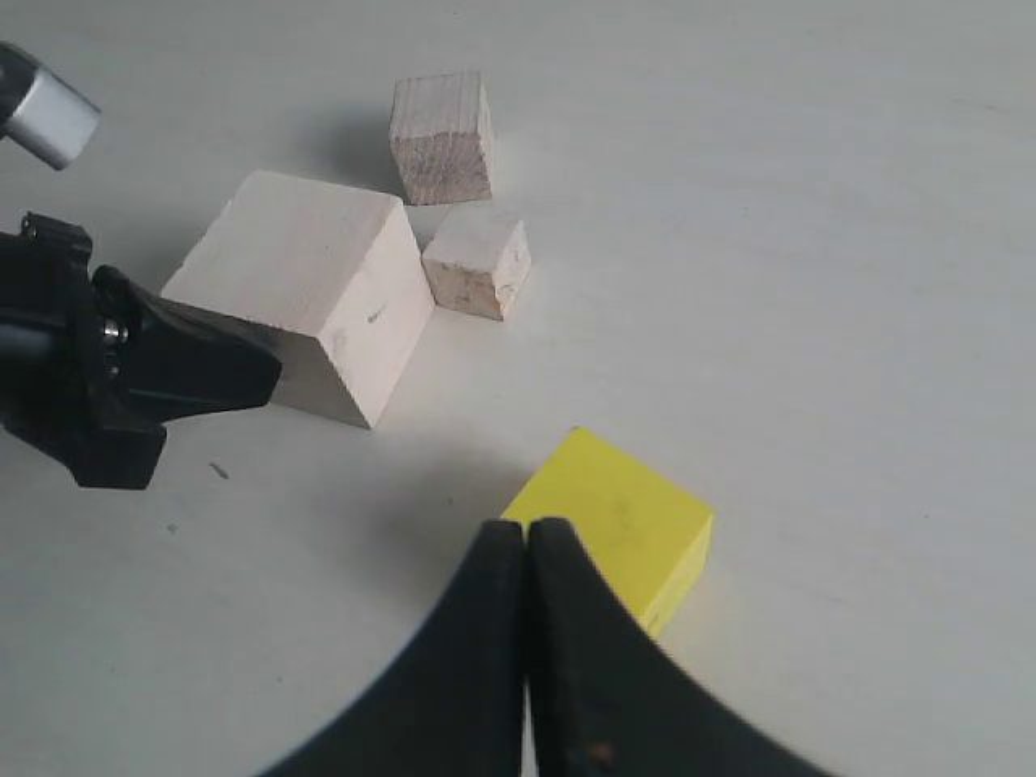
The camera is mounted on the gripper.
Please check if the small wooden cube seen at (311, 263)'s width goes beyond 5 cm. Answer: yes
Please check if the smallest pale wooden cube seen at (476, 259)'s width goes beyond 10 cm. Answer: no
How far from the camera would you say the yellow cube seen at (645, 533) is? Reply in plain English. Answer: Somewhere near 27.5 cm.
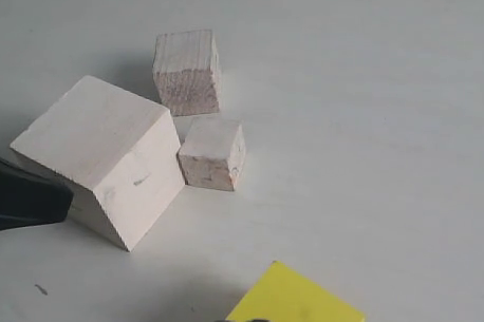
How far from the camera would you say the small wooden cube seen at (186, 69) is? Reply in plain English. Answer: Somewhere near 41.8 cm.
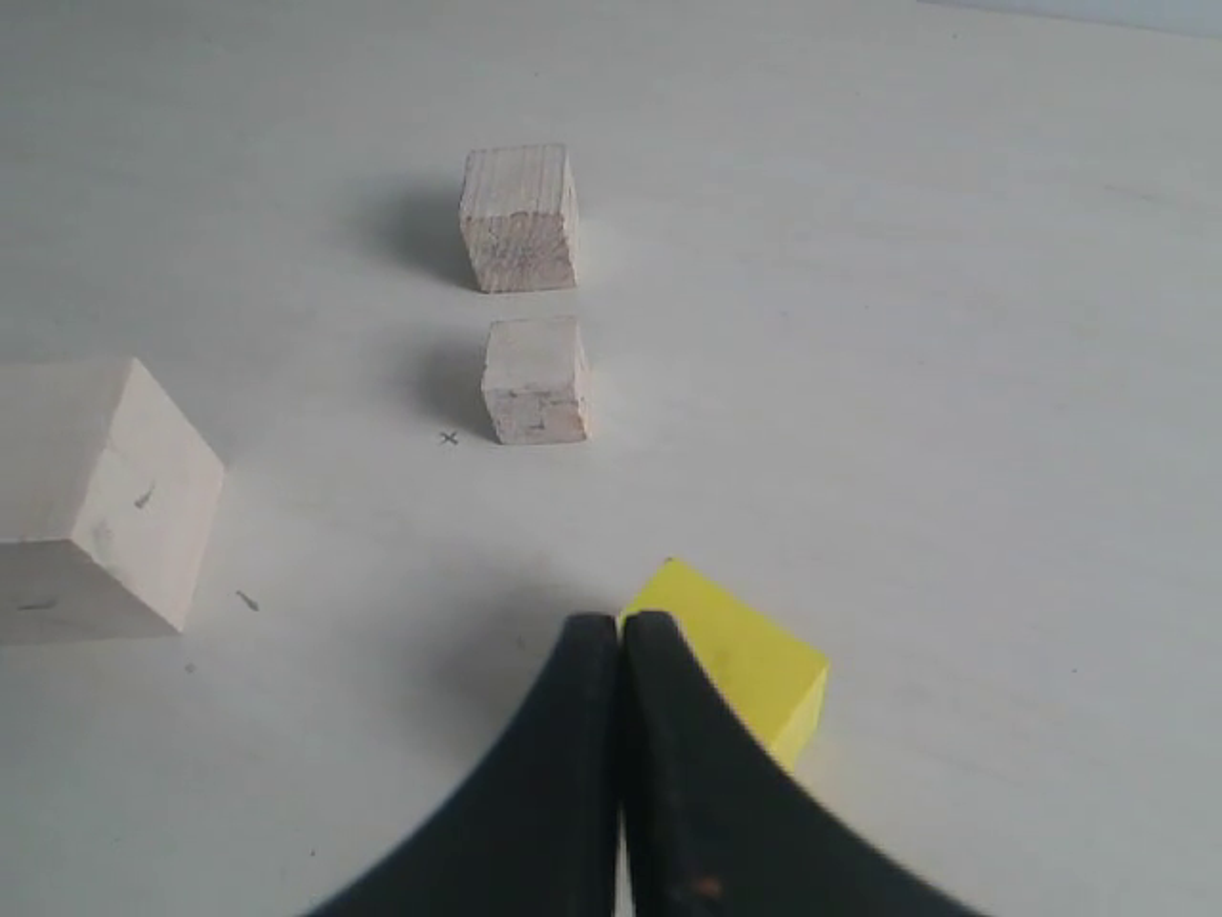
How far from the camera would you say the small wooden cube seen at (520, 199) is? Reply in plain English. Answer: Somewhere near 43.2 cm.
